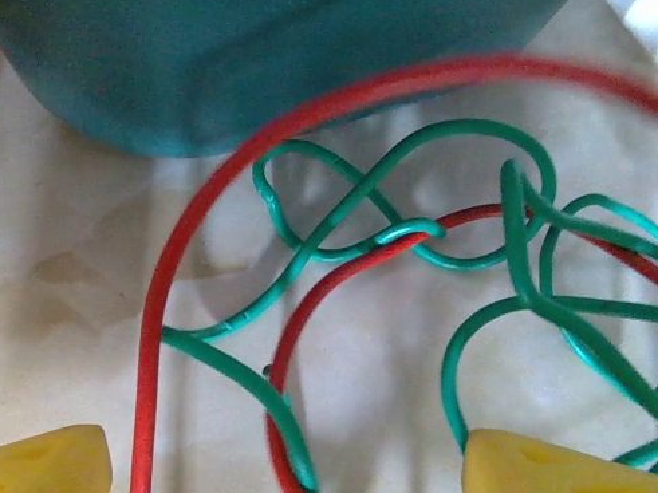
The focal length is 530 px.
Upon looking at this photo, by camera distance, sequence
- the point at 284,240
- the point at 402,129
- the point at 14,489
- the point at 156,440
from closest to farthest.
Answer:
the point at 14,489 < the point at 156,440 < the point at 284,240 < the point at 402,129

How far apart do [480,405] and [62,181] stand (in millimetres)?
108

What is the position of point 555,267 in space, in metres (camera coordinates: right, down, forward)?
(0.056, 0.005, 0.137)

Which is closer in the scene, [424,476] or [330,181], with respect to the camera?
[424,476]

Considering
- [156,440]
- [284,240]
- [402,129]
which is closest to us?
[156,440]

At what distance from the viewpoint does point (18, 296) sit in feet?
0.347

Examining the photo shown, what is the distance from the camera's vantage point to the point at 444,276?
129 millimetres

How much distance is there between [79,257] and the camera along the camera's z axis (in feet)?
0.367

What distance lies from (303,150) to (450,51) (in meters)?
0.041

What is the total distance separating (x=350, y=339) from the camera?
11.8 cm

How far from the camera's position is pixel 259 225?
124mm

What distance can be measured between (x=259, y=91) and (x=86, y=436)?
69 mm

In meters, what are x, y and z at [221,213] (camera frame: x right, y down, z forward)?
(-0.025, -0.008, 0.123)

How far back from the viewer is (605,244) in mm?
137

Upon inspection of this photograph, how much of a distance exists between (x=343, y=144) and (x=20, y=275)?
83 mm

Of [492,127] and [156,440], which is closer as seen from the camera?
[156,440]

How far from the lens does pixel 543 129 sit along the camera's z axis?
0.507 ft

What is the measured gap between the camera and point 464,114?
151mm

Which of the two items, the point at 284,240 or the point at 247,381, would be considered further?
the point at 284,240

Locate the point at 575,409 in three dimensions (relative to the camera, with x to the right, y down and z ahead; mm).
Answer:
(56, 37, 123)

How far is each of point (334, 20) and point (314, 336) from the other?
0.064 meters

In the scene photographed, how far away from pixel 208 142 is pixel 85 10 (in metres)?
0.047

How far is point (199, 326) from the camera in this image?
112 millimetres
